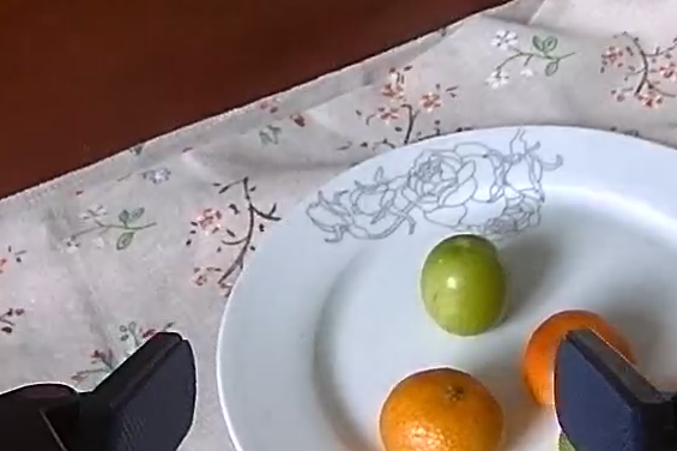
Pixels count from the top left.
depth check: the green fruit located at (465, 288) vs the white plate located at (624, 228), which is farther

the white plate

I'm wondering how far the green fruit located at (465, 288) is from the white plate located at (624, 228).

0.080 m

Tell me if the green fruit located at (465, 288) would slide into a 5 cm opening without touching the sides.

yep

